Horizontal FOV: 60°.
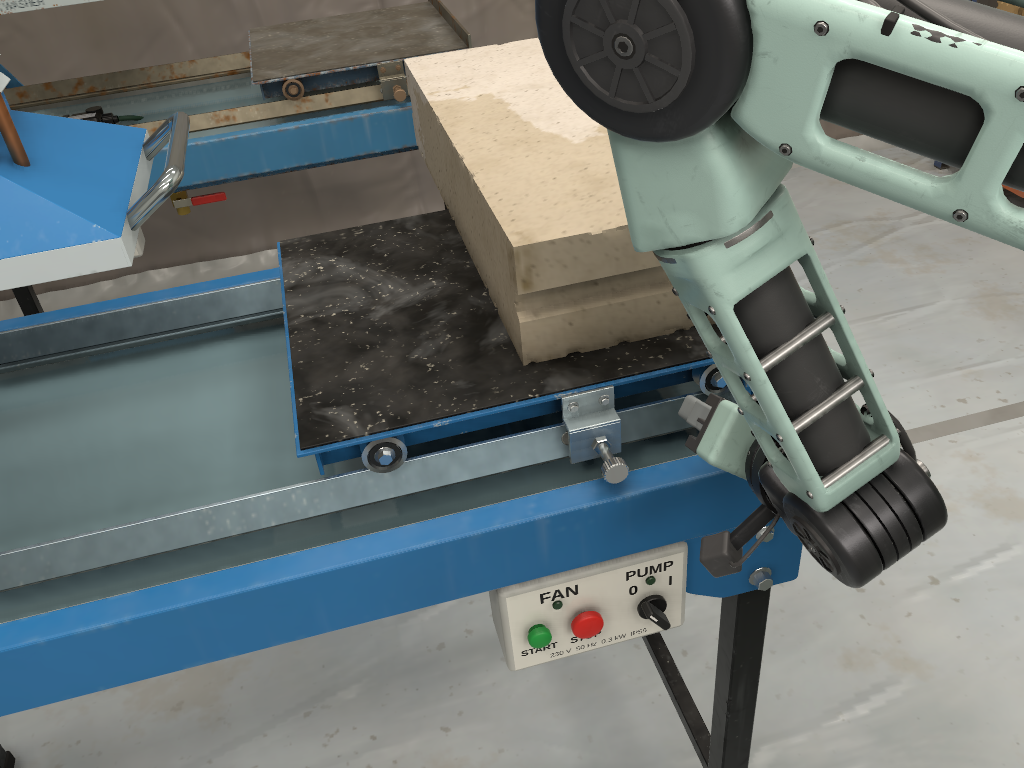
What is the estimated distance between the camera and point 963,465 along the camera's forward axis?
2015 mm

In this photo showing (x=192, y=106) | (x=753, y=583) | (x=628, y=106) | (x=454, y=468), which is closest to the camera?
(x=628, y=106)

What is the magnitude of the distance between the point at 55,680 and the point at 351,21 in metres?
1.641

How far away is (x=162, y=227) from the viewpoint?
3029 millimetres

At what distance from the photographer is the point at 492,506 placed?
2.622 feet

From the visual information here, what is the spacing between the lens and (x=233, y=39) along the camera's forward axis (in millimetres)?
2744

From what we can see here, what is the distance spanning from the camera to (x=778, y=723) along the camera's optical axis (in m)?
1.541

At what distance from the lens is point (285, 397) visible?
1.015 m

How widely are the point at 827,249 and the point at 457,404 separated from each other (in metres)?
2.362

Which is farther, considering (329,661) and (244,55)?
(244,55)

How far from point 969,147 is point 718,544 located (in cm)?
37.4

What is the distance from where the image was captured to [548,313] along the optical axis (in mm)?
824

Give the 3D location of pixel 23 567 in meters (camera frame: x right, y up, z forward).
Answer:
(-0.422, -0.158, 0.768)

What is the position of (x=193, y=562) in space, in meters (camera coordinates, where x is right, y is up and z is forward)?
(-0.292, -0.164, 0.816)

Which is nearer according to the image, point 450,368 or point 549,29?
point 549,29

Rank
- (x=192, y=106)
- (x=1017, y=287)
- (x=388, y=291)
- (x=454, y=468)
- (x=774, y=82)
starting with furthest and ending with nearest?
1. (x=1017, y=287)
2. (x=192, y=106)
3. (x=388, y=291)
4. (x=454, y=468)
5. (x=774, y=82)

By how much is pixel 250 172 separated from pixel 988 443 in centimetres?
173.5

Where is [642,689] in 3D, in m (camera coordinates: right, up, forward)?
(0.237, -0.555, 1.618)

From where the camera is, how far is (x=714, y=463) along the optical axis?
654mm

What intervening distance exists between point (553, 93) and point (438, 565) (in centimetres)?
60.9

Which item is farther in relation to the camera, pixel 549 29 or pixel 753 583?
pixel 753 583

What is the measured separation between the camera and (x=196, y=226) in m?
3.049

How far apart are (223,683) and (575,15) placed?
162.2cm
